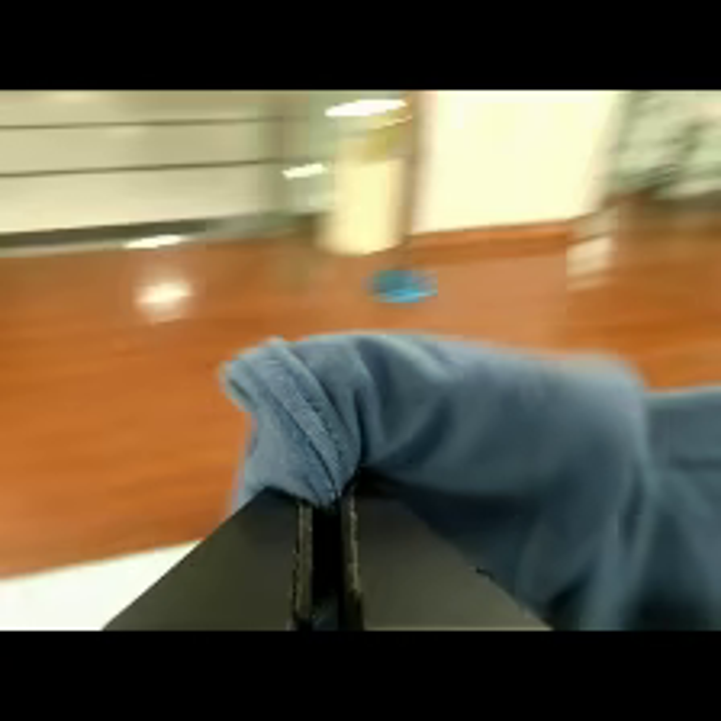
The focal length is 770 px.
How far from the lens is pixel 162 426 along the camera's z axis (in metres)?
1.05

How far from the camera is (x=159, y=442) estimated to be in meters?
1.02

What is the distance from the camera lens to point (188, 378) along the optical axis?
3.768 ft

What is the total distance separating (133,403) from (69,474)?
160mm

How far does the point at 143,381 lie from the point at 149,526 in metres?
0.29

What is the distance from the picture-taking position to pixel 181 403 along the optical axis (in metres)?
1.09

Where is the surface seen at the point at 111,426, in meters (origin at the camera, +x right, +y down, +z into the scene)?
(-0.302, 0.072, 1.038)

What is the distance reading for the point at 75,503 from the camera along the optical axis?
916 mm

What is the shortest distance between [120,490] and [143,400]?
185 mm

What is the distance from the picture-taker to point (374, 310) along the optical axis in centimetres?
137.7

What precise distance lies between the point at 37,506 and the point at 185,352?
14.60 inches

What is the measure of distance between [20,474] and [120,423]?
149 millimetres

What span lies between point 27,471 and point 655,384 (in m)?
0.96

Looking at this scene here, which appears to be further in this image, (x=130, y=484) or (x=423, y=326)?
(x=423, y=326)

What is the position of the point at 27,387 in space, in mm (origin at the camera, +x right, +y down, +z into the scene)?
(-437, 21, 1094)

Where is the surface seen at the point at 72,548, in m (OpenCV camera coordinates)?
(-0.293, 0.196, 0.859)

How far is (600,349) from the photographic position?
134.1 centimetres

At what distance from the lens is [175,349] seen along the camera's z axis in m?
1.21

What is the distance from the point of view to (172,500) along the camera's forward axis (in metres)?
0.93

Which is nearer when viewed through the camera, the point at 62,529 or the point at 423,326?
the point at 62,529

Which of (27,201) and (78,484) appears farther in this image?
(27,201)
